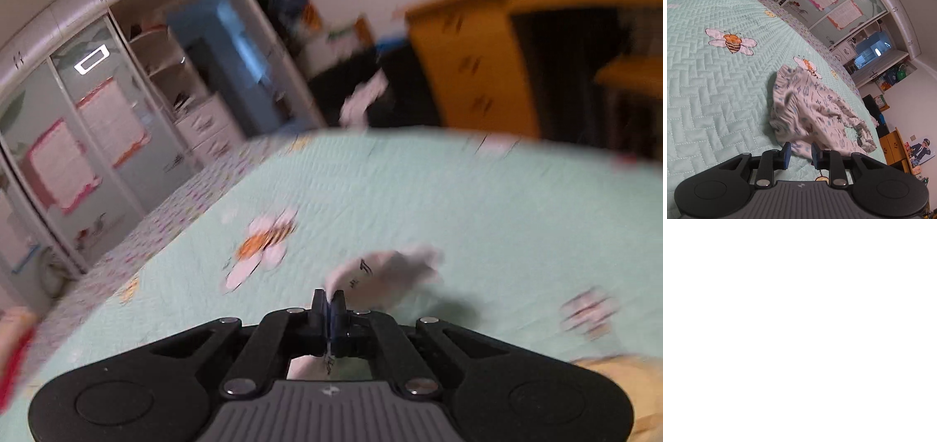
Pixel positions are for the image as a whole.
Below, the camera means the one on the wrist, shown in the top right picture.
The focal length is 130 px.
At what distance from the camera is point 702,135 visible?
11.6 centimetres

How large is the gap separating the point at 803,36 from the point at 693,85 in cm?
95.4

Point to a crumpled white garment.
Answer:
(812,106)

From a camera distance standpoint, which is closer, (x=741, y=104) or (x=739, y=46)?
(x=741, y=104)

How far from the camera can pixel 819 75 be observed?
57.8 cm

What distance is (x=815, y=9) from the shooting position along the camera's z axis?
5.965 ft

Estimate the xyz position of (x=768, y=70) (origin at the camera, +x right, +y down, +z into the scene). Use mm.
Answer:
(-78, -92, 293)

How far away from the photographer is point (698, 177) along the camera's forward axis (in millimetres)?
50

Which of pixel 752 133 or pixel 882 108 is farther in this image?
pixel 882 108

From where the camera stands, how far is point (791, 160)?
200mm

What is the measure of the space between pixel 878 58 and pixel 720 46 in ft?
11.791

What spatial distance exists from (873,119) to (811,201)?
2077 millimetres

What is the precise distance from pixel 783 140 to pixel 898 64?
3.330m

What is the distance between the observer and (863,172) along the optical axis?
0.210 feet

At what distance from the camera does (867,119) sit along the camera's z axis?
1.003 meters

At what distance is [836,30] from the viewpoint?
6.823ft

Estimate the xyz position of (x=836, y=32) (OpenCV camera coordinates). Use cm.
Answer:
(66.9, -148.4, 210.9)

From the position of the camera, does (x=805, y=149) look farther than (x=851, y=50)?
No
